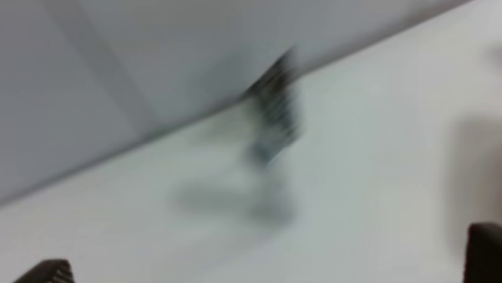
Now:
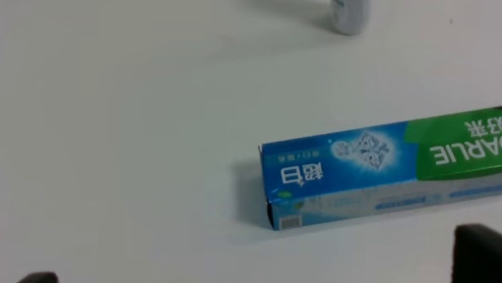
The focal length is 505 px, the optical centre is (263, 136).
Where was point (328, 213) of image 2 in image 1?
out of view
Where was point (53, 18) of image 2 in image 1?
out of view
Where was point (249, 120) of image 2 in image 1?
out of view
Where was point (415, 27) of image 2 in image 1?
[315, 219]
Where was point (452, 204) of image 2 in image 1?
out of view
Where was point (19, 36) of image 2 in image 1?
out of view
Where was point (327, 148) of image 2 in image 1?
out of view
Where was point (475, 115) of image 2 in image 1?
out of view
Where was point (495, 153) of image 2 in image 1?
out of view
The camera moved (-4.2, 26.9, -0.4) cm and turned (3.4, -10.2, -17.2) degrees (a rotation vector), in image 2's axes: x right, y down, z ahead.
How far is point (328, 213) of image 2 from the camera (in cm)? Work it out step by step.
Same point in image 1: out of view, so can't triangulate
Depth ≈ 38.6 cm
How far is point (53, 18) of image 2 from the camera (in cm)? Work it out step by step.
Same point in image 1: out of view, so can't triangulate
Depth ≈ 59.2 cm
